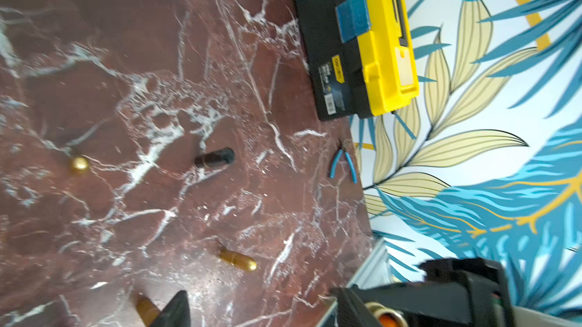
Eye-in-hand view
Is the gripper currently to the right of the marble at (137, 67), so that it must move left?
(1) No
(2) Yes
2

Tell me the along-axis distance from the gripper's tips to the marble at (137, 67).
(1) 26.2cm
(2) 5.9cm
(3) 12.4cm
1

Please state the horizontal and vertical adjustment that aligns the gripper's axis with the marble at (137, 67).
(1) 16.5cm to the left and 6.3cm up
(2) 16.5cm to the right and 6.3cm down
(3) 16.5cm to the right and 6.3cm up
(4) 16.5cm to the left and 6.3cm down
1

